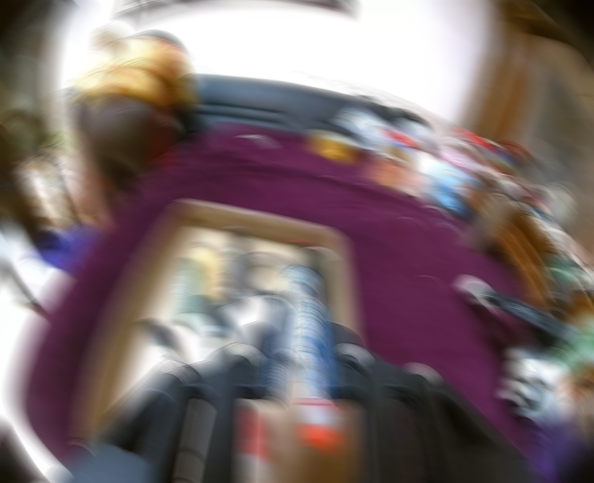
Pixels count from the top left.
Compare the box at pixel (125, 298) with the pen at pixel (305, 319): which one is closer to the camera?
The pen.
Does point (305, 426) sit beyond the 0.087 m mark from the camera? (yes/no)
Yes.
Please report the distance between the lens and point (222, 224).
0.29 m.
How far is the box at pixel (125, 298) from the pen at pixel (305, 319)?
0.17 m.
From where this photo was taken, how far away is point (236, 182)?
0.39 m.
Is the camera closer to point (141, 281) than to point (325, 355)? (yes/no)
No.
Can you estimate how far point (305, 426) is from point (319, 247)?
0.21 m.
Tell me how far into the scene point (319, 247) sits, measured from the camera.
0.30 m.
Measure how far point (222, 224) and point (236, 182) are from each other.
0.13 m.
